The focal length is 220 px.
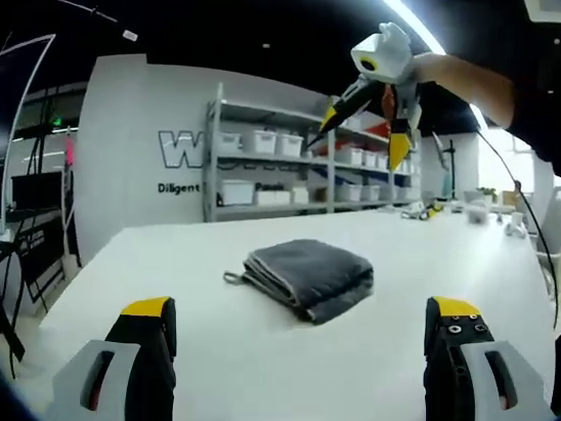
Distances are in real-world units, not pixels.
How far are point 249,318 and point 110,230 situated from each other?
102.07 inches

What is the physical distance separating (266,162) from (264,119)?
0.608 metres

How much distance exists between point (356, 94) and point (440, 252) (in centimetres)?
48.2

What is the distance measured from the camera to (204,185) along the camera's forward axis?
2593 millimetres

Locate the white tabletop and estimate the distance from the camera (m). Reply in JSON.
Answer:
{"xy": [272, 370], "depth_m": 0.169}

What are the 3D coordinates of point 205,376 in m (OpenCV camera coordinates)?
(-0.074, 0.156, 0.152)

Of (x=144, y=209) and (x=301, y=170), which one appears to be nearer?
(x=144, y=209)

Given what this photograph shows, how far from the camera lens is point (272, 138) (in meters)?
2.285

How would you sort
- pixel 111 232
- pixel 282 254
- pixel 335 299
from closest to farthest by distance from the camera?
pixel 335 299
pixel 282 254
pixel 111 232

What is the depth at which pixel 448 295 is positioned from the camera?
0.260 m

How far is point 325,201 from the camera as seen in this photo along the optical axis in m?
3.250

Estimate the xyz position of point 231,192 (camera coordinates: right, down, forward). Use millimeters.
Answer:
(-550, -205, 2408)

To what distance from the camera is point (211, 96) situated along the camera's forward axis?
2.488 m

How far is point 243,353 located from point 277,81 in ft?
11.476

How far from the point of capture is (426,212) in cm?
104.4

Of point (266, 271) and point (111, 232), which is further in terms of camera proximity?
point (111, 232)

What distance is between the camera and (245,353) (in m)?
0.192

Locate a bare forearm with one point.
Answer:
(472, 73)

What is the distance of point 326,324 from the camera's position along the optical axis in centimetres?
24.8
